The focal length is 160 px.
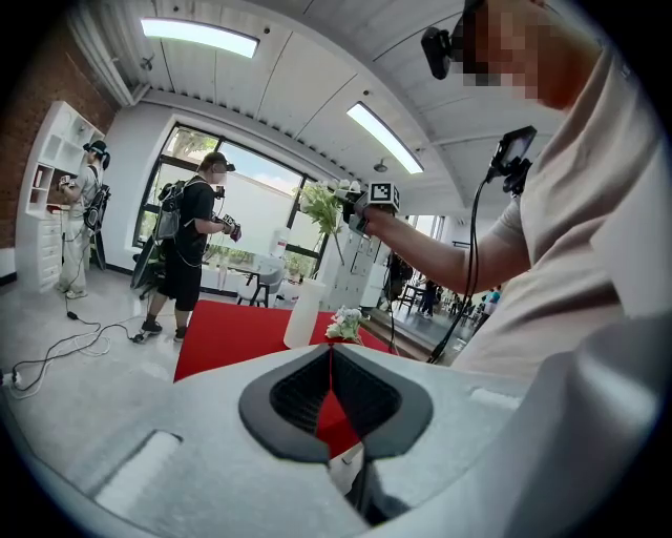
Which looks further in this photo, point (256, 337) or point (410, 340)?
point (410, 340)

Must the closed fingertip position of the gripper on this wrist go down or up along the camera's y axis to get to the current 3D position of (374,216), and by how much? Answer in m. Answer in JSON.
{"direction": "up", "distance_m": 0.186}

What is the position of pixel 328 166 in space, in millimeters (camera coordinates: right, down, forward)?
(-88, -1927, 2756)

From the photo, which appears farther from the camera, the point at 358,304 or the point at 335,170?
the point at 358,304

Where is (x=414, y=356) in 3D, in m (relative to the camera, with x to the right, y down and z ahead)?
(1.259, 1.393, 2.107)

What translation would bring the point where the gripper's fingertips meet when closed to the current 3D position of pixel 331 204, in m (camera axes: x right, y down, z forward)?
(-0.013, -0.249, 0.367)

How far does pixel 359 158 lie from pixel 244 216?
2.302 metres

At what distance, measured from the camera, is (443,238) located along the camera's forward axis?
505.2 centimetres

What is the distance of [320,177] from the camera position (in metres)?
2.907

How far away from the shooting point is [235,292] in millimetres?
2426

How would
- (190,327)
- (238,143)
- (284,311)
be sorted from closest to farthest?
(190,327)
(284,311)
(238,143)

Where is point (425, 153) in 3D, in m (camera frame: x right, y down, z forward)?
(1.311, -1.593, 1.773)

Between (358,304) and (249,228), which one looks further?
(358,304)

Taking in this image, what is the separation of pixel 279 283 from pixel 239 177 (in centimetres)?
213.9

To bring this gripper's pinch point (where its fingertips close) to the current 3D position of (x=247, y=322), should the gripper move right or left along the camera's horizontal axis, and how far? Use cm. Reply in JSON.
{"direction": "left", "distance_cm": 34.6}

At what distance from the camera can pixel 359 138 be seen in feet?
6.367

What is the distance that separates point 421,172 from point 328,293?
8.942ft

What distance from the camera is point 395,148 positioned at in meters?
1.502

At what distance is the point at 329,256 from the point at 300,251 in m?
0.629

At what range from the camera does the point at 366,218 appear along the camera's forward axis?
417mm

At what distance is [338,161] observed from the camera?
2.715 metres

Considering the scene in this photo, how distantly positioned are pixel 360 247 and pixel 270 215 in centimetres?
186.2

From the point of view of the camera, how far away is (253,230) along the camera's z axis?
2.739m

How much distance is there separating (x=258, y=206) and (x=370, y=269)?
2589 millimetres

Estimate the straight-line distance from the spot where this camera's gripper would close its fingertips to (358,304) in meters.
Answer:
3.479

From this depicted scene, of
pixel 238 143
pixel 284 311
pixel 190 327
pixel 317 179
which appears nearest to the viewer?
pixel 190 327

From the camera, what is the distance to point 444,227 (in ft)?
16.465
